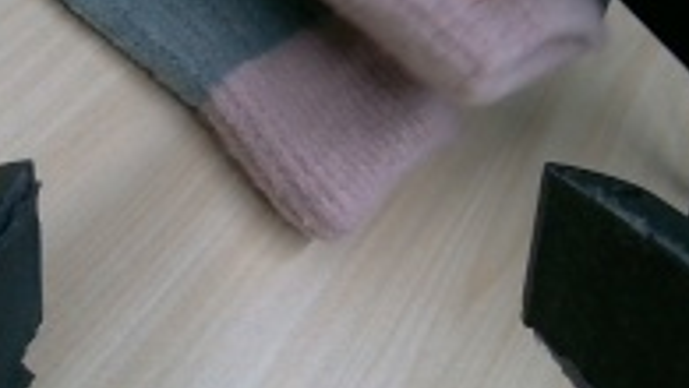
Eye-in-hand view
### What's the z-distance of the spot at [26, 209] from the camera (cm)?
Maybe 9.0 cm.

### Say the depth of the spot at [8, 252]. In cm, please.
8.4 cm or so.

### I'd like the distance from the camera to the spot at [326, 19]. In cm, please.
Close to 23.2 cm.

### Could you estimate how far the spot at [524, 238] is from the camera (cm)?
About 26.7 cm.

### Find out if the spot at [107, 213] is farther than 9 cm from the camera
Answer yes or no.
yes

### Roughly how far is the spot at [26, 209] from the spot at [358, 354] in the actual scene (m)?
I'd say 0.133 m.

